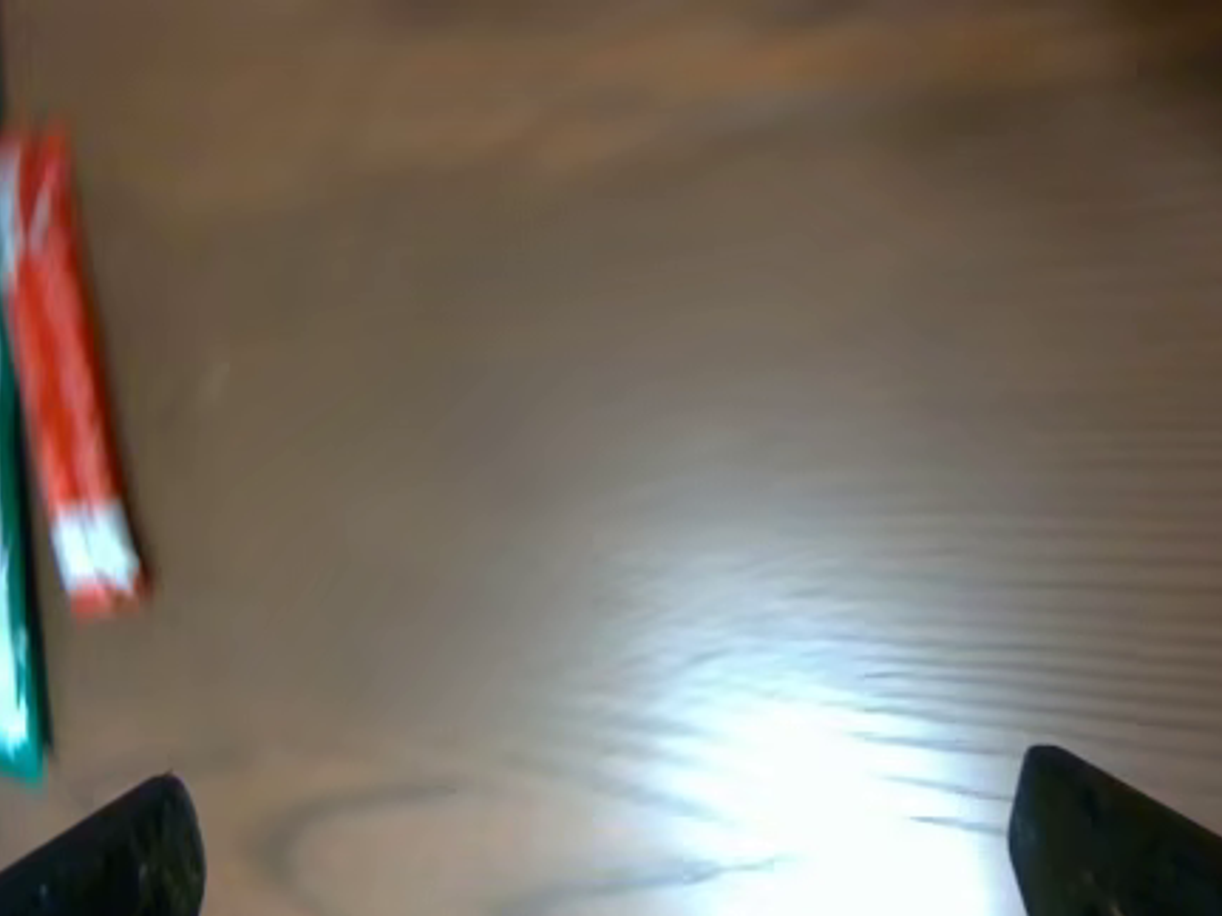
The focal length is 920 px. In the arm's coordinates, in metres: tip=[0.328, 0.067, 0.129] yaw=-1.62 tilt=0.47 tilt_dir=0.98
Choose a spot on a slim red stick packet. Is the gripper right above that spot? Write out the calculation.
Slim red stick packet: pixel (35, 202)
Spot straight below the gripper: (819, 549)
Offset right in the picture ~ -0.251 m
Offset up in the picture ~ 0.091 m
Picture right, in the arm's axes = (cos(yaw), sin(yaw)) = (cos(-1.62), sin(-1.62)) = (-0.049, -0.999)
Picture up, in the arm's axes = (-sin(yaw), cos(yaw)) = (0.999, -0.049)
Move = offset right * picture right + offset up * picture up = -0.251 * (-0.049, -0.999) + 0.091 * (0.999, -0.049) = (0.103, 0.246) m
Target = tip + move = (0.328, 0.067) + (0.103, 0.246) = (0.431, 0.313) m
Length of the move = sqrt(0.103**2 + 0.246**2) = 0.267 m
Lined up (within 0.02 m)? 0.267 >= 0.02, so no
